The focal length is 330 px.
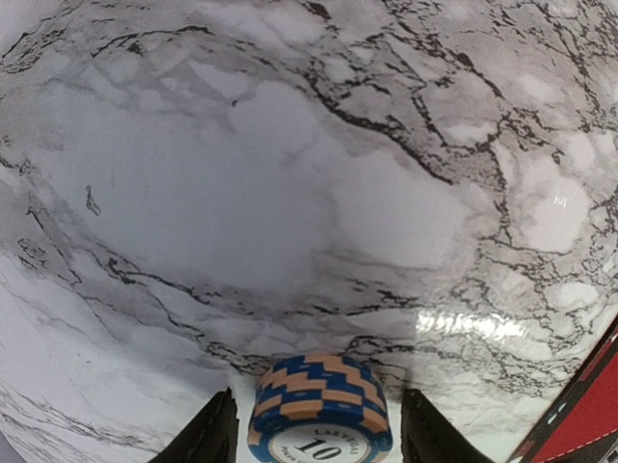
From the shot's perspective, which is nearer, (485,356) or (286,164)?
(286,164)

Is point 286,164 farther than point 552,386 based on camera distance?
No

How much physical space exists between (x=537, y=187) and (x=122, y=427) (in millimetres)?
177

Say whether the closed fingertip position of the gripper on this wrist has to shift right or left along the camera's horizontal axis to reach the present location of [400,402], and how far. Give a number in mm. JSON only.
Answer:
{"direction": "right", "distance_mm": 27}

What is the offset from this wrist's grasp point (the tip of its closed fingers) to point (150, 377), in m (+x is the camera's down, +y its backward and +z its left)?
(-0.005, -0.002, 0.057)

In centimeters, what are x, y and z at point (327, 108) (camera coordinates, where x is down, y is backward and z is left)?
(-2.6, -6.2, -0.3)

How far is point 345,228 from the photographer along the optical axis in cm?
7.2

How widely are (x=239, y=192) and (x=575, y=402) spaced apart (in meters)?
0.157

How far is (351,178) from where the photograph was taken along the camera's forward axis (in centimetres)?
6.8

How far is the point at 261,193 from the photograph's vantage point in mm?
69

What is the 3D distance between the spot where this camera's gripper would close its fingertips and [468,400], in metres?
0.053

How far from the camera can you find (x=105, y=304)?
8.3 cm

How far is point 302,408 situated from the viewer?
7.0 cm

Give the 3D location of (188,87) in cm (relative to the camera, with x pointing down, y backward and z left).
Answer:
(-3.2, -6.0, 2.7)

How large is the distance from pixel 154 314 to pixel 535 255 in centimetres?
10.7

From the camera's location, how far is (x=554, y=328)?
8.4 centimetres

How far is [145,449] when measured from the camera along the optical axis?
0.388 feet

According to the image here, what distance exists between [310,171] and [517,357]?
0.089 m

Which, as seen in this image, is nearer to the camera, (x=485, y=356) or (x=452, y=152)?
(x=452, y=152)

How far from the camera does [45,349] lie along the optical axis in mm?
95

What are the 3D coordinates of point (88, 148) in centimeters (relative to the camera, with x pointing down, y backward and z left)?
(-2.2, -6.5, 5.6)

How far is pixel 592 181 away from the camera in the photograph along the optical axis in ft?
0.214

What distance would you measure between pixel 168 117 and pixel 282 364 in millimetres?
70

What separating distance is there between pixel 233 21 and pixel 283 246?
51 millimetres
